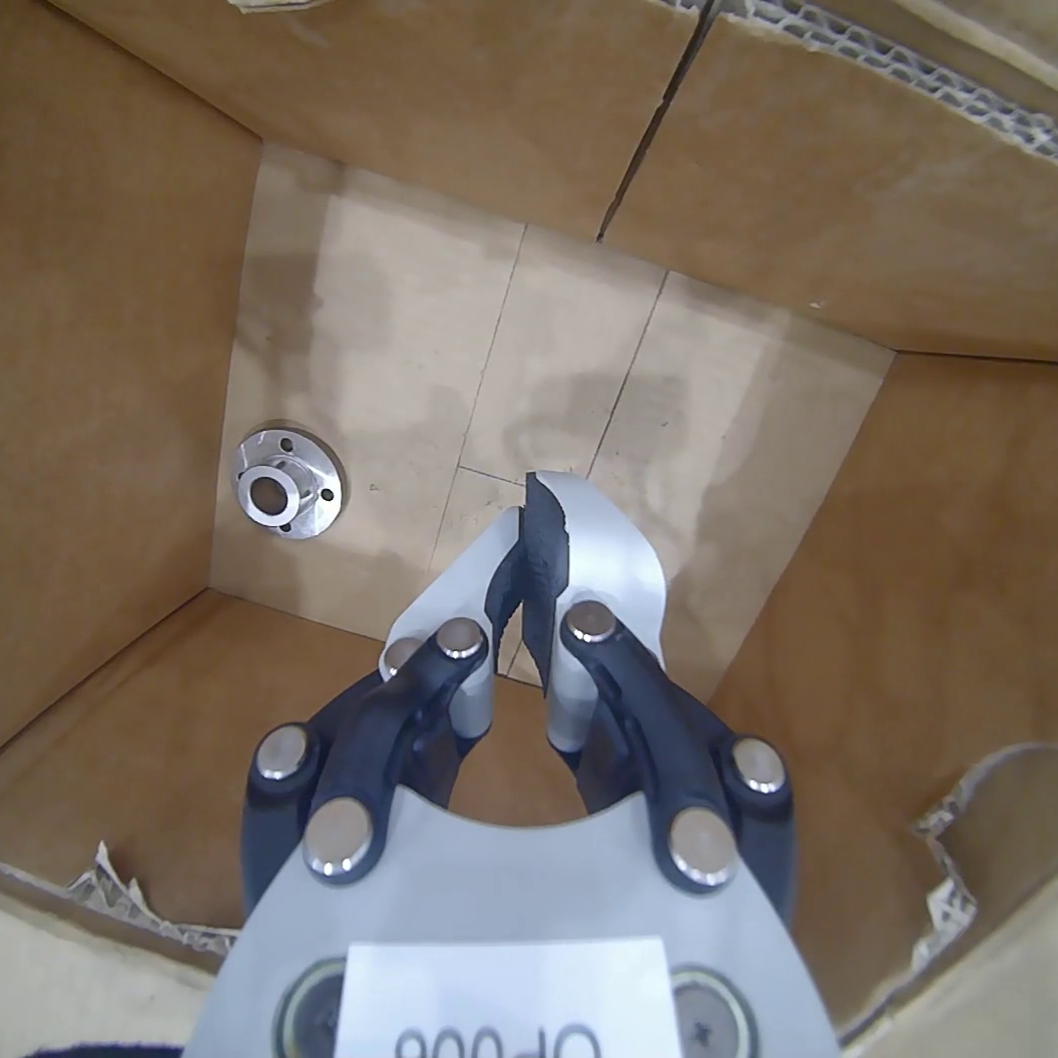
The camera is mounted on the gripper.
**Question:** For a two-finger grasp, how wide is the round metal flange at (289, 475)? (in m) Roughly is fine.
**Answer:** Approx. 0.05 m.

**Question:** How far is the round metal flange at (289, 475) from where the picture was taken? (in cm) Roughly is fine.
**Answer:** Approx. 23 cm.

